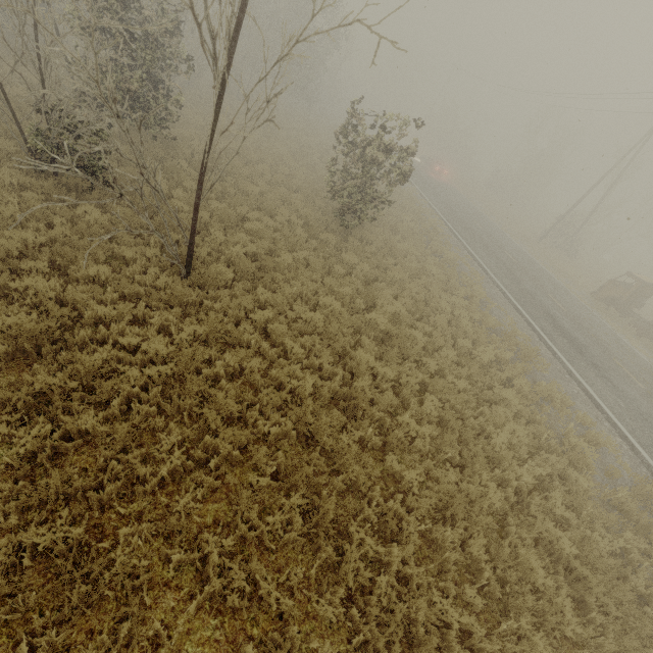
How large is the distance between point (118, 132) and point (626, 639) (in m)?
20.4

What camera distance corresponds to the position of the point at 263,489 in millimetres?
5332

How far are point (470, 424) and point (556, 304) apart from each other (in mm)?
12819

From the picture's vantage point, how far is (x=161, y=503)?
15.4 ft

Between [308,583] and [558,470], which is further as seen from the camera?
[558,470]

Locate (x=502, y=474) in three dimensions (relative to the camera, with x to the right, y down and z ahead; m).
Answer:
(3.85, 3.25, 7.15)

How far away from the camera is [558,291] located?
1922 centimetres

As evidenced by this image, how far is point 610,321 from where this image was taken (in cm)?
1923

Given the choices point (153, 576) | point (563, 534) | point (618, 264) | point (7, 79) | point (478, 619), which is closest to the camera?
point (153, 576)

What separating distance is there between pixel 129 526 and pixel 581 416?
38.6 feet

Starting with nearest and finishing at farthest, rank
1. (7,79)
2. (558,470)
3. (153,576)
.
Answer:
1. (153,576)
2. (558,470)
3. (7,79)

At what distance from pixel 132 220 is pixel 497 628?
11.8m

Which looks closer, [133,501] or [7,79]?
[133,501]

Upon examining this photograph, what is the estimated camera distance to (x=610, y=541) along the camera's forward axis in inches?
277

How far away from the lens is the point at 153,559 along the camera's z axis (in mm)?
4227

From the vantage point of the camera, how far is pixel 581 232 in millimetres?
31328

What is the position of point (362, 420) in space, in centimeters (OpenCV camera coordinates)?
(79, 206, 711)

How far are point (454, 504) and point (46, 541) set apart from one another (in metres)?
5.88

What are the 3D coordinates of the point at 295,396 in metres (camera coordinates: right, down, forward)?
(-0.65, 1.46, 6.81)

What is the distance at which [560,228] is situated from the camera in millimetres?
29125

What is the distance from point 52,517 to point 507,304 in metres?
16.6

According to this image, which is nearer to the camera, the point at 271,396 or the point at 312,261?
the point at 271,396
